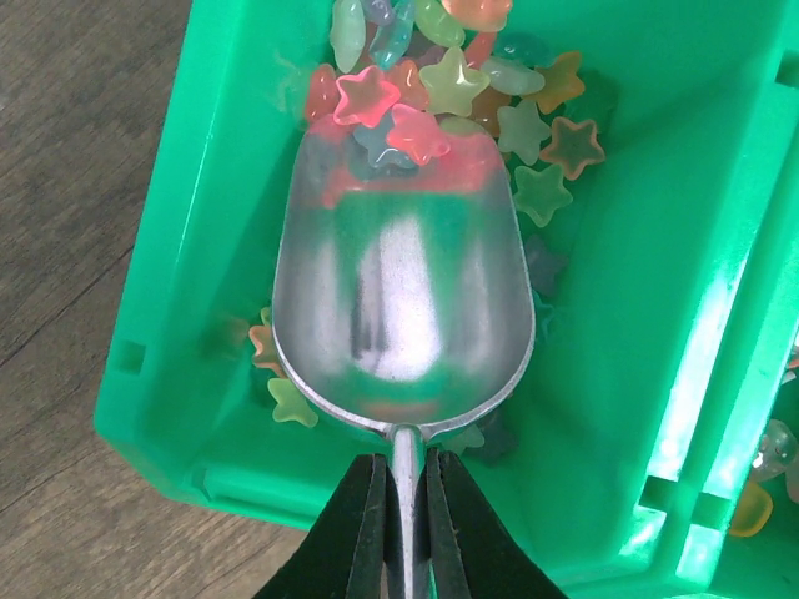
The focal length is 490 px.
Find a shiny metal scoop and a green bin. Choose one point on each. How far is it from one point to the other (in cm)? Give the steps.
Shiny metal scoop: at (403, 323), depth ≈ 11.3 cm
Green bin: at (639, 411), depth ≈ 10.5 cm
Offset across the image ≈ 5.4 cm
Depth offset = 11.3 - 10.5 = 0.8 cm
Total distance = √(offset across the image² + depth offset²) = √(5.4² + 0.8²) = 5.5 cm
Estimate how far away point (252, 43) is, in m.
0.101
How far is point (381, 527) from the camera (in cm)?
7.1
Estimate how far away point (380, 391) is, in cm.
10.3
